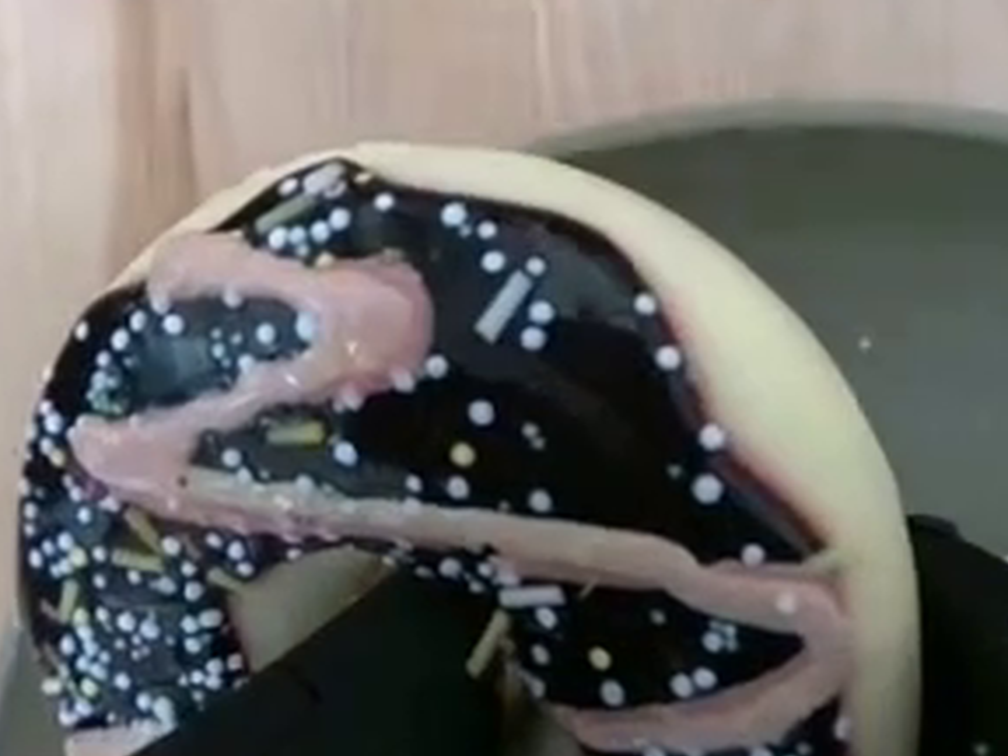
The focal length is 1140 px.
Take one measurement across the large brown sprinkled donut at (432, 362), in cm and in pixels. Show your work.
Physical size ~ 7.2 cm
Edge pixels: (21, 552), (906, 575)
Size in the image = sqrt((906 - 21)**2 + (575 - 552)**2) = 885 px
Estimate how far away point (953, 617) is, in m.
0.087
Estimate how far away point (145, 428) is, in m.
0.088
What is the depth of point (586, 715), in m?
0.083
